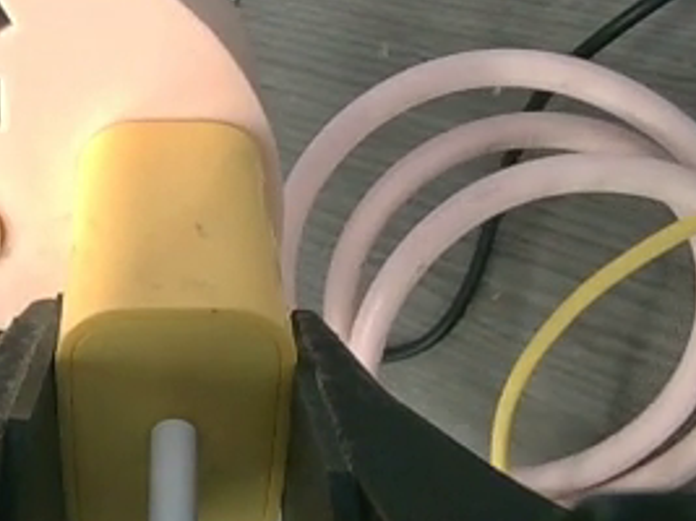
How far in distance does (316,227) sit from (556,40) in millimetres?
83

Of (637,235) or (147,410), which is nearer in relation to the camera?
(147,410)

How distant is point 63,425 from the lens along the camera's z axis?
12.2cm

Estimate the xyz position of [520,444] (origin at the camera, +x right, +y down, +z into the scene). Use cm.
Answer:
(4.0, 4.3, 25.2)

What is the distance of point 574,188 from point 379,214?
0.04 m

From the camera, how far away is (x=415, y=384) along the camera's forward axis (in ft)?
0.88

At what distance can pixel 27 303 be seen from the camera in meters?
0.15

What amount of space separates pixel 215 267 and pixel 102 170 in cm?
2.5

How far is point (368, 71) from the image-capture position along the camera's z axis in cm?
27.0

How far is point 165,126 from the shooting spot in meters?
0.14

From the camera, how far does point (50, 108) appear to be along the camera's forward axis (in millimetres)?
138

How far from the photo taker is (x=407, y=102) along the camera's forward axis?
0.22 meters

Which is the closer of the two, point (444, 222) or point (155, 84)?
point (155, 84)

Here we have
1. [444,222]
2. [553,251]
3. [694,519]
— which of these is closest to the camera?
[694,519]

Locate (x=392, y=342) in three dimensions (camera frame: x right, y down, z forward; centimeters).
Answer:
(1.1, 2.1, 27.1)

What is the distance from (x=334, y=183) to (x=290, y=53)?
0.130ft

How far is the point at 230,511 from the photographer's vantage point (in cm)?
13.1
